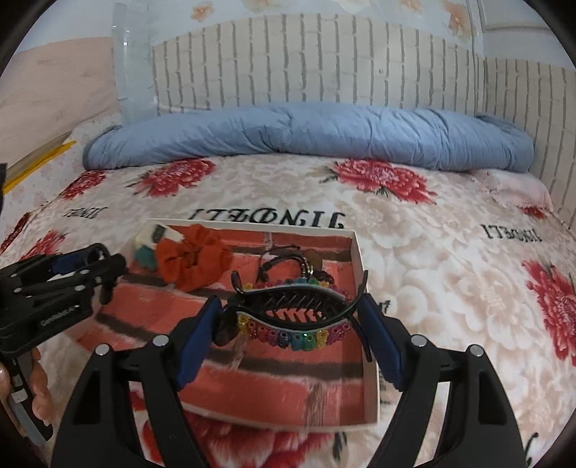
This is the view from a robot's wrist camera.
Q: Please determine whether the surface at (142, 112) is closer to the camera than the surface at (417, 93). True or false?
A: False.
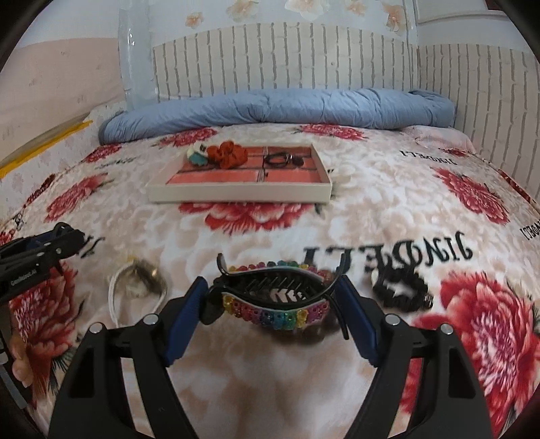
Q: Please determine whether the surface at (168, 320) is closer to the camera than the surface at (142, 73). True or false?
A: True.
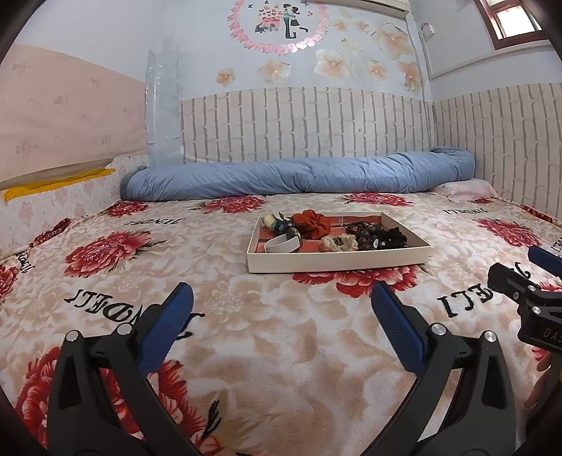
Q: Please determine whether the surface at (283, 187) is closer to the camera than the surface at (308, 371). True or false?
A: False.
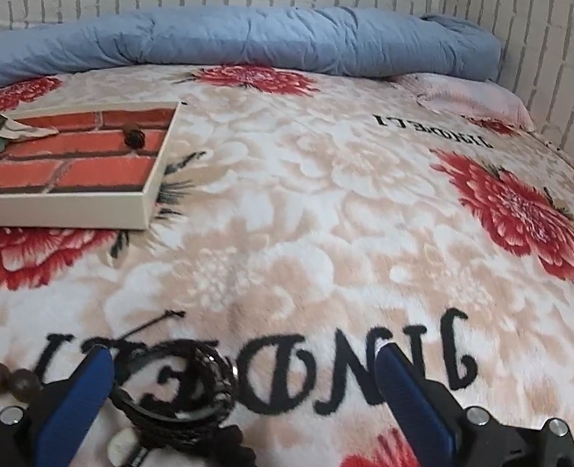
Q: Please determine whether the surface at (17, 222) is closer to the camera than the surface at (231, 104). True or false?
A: True.
